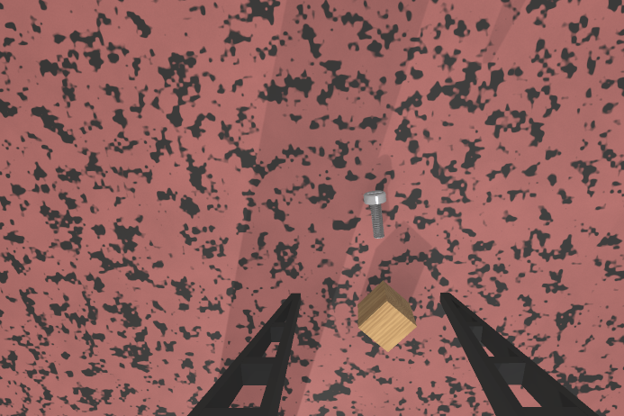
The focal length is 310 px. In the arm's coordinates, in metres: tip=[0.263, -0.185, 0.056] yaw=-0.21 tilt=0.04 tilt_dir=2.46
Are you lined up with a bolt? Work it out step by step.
Bolt: at (375, 211)
Going straight down, the gripper lands at: (365, 244)
Gap right in the picture: about 0.007 m
Gap up in the picture: about 0.029 m
Picture right, in the arm's axes = (cos(yaw), sin(yaw)) = (cos(-0.21), sin(-0.21)) = (0.978, -0.208)
Picture up, in the arm's axes = (-sin(yaw), cos(yaw)) = (0.208, 0.978)
Move = gap right * picture right + gap up * picture up = 0.007 * (0.978, -0.208) + 0.029 * (0.208, 0.978) = (0.013, 0.027) m
Goal = tip + move = (0.263, -0.185) + (0.013, 0.027) = (0.276, -0.158) m
Length of the move = sqrt(0.013^2 + 0.027^2) = 0.030 m
Lined up (within 0.02 m)? 0.030 >= 0.02, so no
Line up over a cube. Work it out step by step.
Cube: at (385, 316)
Going straight down, the gripper lands at: (365, 244)
Gap right in the picture: about 0.014 m
Gap up in the picture: about -0.041 m
Picture right, in the arm's axes = (cos(yaw), sin(yaw)) = (cos(-0.21), sin(-0.21)) = (0.978, -0.208)
Picture up, in the arm's axes = (-sin(yaw), cos(yaw)) = (0.208, 0.978)
Move = gap right * picture right + gap up * picture up = 0.014 * (0.978, -0.208) + (-0.041) * (0.208, 0.978) = (0.005, -0.043) m
Goal = tip + move = (0.263, -0.185) + (0.005, -0.043) = (0.268, -0.228) m
Length of the move = sqrt(0.005^2 + (-0.043)^2) = 0.043 m
Lined up already (within 0.02 m)? 0.043 >= 0.02, so no
